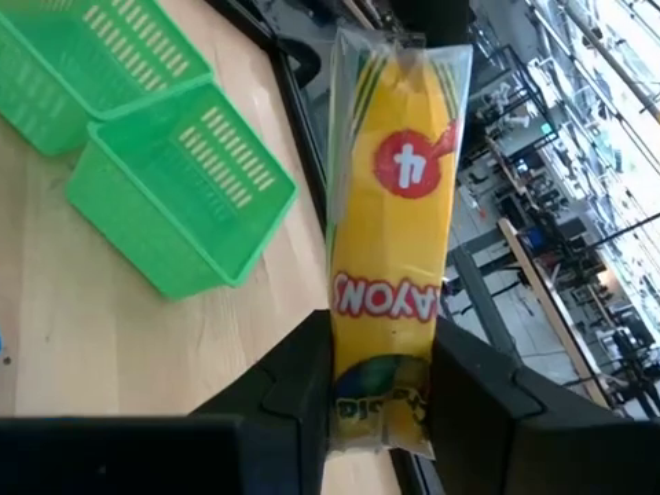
Question: From this vantage point, how far off is the surface at 659,154?
Answer: around 359.4 cm

Question: Work out which of the surface at 230,32 and the crayon pack at 398,235 is closer to the camera.
Answer: the crayon pack at 398,235

Question: How far from the camera would you say the surface at 556,73 is?
Answer: around 426.8 cm

